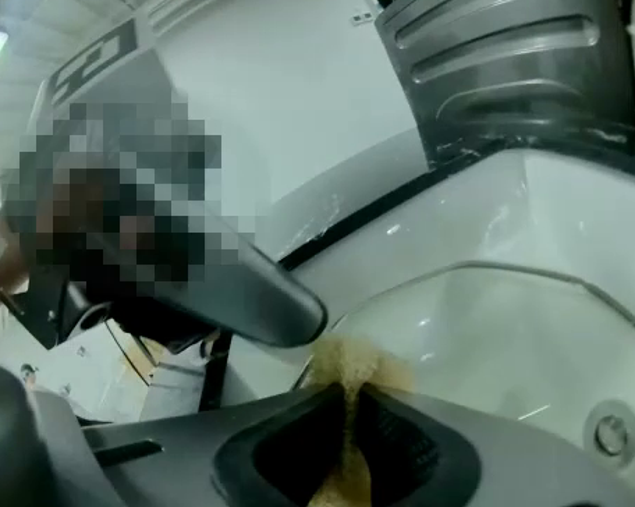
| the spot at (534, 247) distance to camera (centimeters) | 14.7 |
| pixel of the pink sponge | Not in this picture. |
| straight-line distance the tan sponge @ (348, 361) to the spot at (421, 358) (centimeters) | 8.0 |
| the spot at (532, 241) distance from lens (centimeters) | 14.9 |
